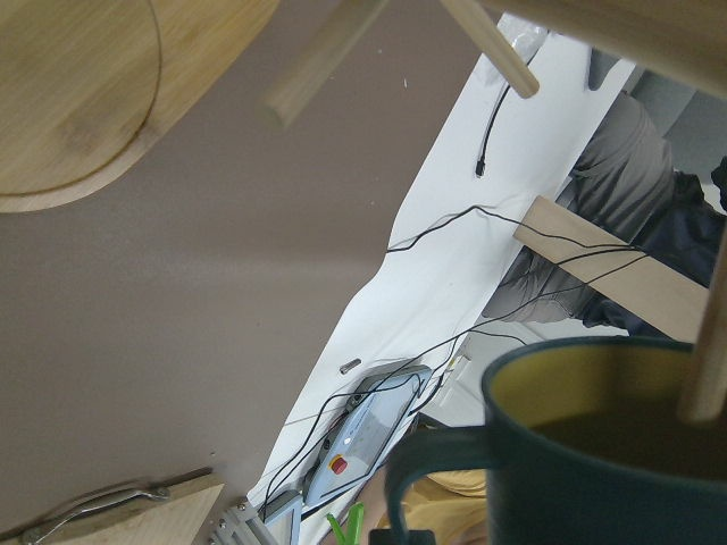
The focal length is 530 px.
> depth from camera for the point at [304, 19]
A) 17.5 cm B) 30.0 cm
B
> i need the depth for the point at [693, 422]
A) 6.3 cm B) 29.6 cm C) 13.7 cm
C
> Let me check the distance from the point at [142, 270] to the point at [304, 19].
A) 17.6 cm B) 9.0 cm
A
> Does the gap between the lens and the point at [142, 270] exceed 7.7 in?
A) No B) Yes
B
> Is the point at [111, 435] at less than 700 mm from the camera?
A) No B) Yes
B
